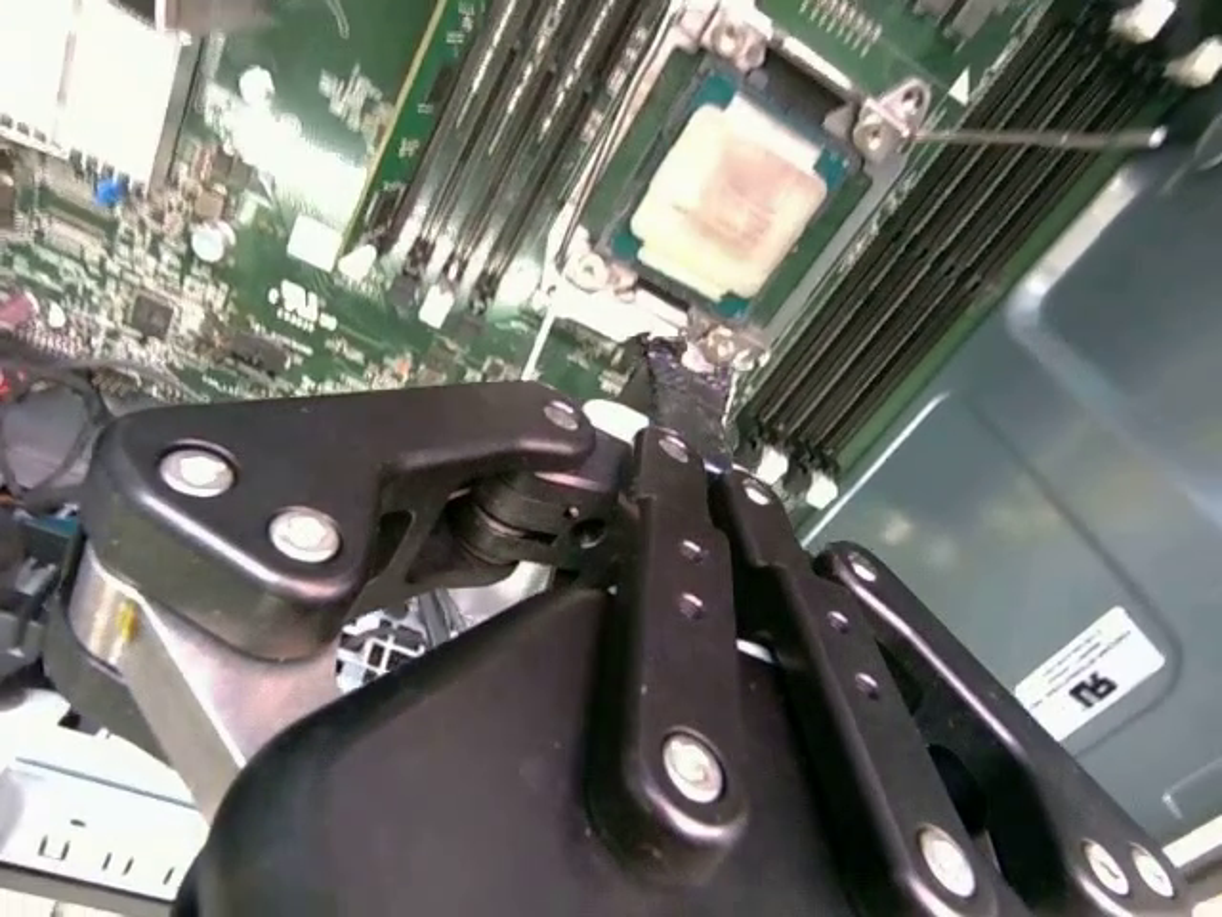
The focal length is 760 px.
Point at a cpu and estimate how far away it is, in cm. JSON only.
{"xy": [736, 191], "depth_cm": 20.1}
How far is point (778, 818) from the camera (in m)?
0.070
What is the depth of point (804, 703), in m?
0.084
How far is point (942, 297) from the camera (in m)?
0.227
